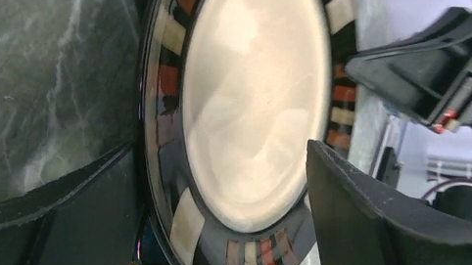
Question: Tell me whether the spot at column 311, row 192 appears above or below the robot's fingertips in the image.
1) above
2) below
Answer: 2)

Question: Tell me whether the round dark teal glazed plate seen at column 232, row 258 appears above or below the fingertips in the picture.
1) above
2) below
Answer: 2)

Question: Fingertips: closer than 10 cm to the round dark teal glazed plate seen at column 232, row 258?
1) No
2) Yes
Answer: 2)

